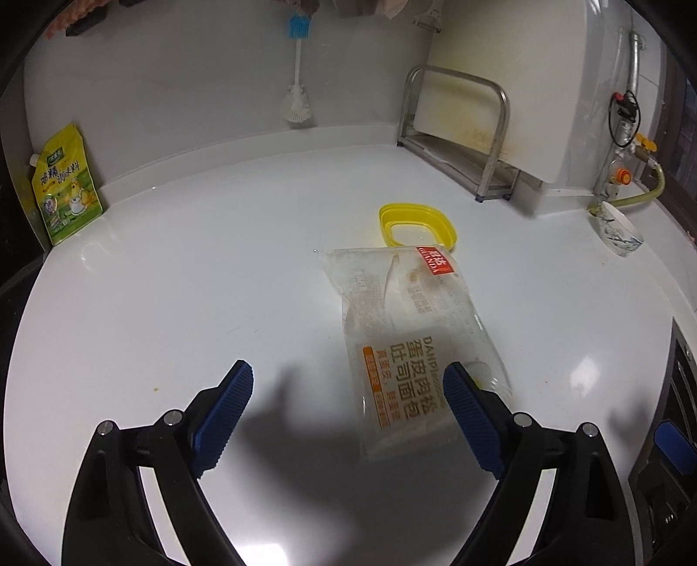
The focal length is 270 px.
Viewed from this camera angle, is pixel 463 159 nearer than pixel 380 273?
No

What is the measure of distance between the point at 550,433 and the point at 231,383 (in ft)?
0.38

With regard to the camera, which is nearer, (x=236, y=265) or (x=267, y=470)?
(x=267, y=470)

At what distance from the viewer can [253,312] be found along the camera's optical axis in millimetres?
185

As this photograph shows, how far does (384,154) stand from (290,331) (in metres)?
0.36

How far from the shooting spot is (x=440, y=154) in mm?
367

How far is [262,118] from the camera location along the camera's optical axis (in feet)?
1.09

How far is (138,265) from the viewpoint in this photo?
0.686ft

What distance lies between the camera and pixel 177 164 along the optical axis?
31.7cm

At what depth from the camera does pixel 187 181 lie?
1.072 feet

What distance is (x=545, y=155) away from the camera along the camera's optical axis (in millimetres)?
214

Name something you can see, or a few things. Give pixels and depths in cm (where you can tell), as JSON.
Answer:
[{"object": "clear bread wrapper", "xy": [410, 343]}, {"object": "yellow lid", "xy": [419, 219], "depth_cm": 26.4}, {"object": "white counter", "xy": [195, 305], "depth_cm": 18.5}]

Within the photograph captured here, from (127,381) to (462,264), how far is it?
299 mm

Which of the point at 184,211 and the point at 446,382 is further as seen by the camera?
the point at 184,211

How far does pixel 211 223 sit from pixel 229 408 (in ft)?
0.76

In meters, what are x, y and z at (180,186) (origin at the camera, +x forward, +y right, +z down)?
(0.314, -0.247, -0.155)

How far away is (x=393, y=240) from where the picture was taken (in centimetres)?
23.9

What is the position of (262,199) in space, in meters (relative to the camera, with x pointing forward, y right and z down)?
(0.287, -0.101, -0.109)
